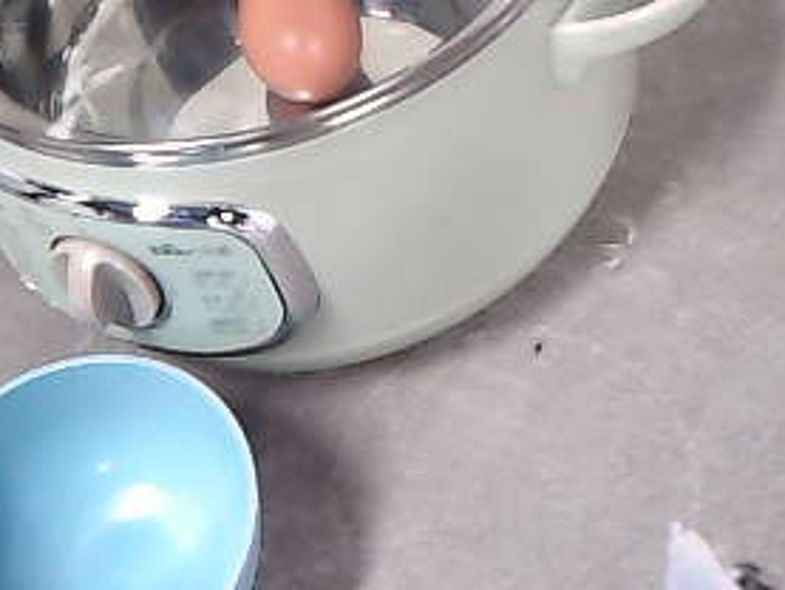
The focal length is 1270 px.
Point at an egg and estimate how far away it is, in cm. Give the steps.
Location: (296, 12)
Edge pixels: (239, 32), (361, 32)
Span in the image = 361 - 239 = 122 px
True span ≈ 4.3 cm
Depth = focal length * true span / span in the image = 1270 * 4.3 / 122 = 44.8 cm
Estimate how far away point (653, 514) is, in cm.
40.5
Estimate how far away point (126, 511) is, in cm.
44.3
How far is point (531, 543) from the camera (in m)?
0.411
